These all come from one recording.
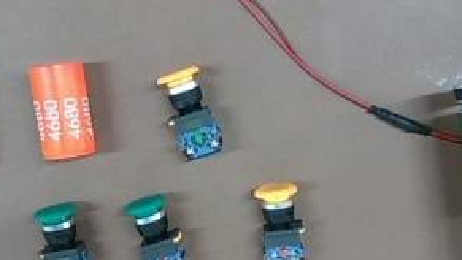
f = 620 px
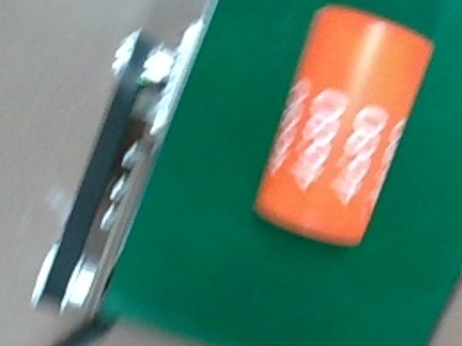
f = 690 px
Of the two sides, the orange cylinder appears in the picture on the right.
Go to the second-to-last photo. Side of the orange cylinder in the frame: left.
